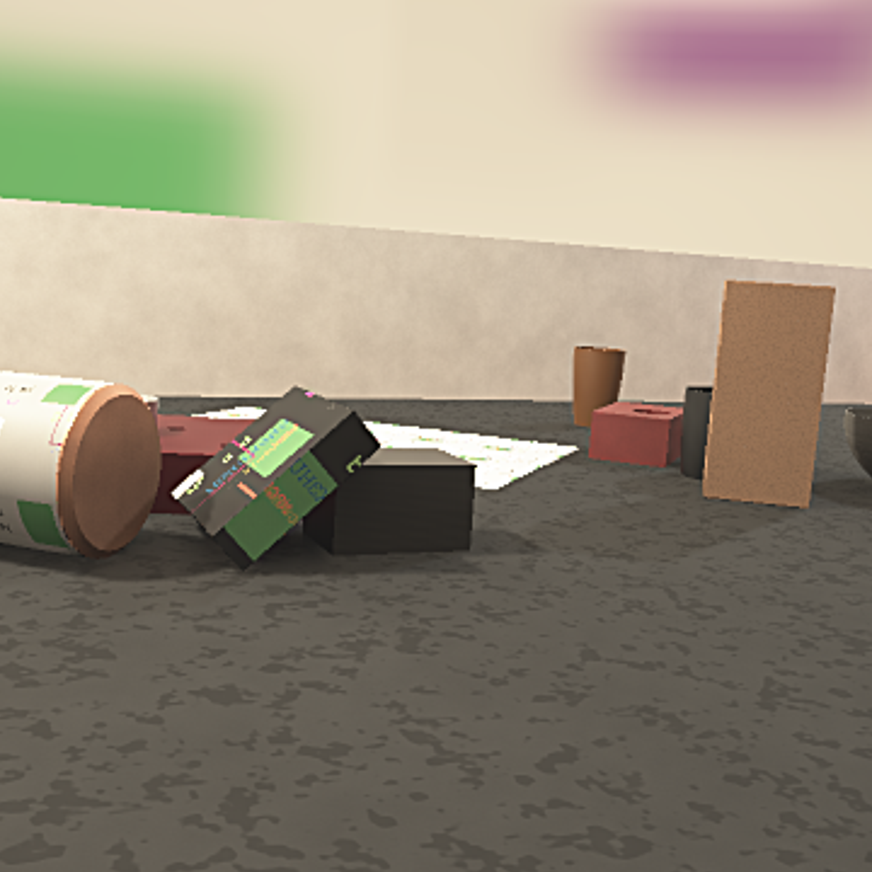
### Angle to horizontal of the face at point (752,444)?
Approximately 90°.

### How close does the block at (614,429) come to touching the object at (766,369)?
Approximately 7 cm.

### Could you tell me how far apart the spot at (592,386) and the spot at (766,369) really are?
Approximately 32 cm.

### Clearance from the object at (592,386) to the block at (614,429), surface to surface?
Approximately 9 cm.

